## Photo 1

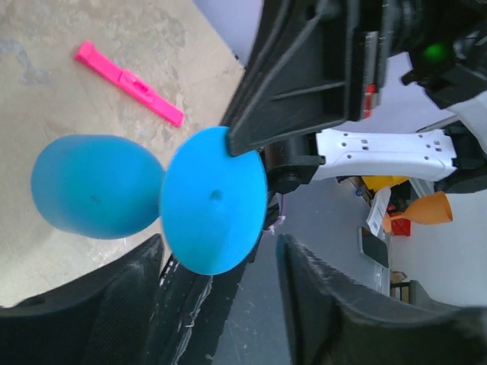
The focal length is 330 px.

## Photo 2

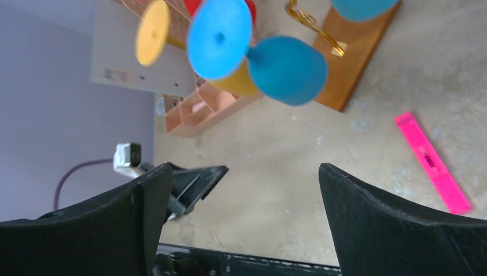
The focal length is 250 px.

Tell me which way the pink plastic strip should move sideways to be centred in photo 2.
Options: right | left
left
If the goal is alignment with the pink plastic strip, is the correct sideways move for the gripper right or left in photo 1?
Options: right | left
left
